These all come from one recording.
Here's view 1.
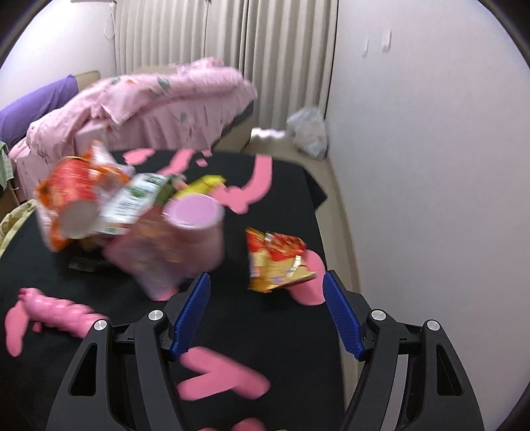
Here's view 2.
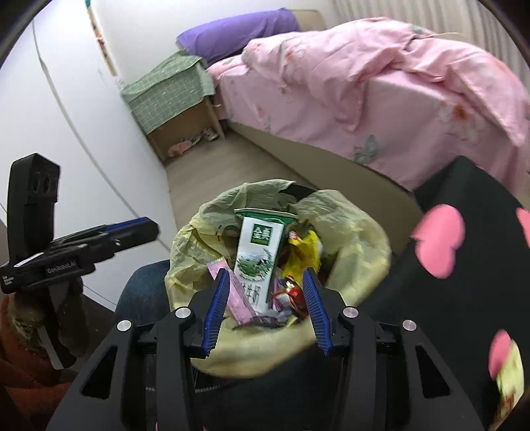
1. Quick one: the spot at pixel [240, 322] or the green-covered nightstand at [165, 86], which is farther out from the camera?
The green-covered nightstand at [165, 86]
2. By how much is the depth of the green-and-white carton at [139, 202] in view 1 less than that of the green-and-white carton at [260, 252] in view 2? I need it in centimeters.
6.4 cm
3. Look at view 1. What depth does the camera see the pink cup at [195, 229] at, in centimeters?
16.3 cm
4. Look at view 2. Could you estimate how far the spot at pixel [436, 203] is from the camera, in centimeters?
16.2 cm
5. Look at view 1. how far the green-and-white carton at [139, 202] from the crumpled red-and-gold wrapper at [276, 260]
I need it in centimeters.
16.9 cm
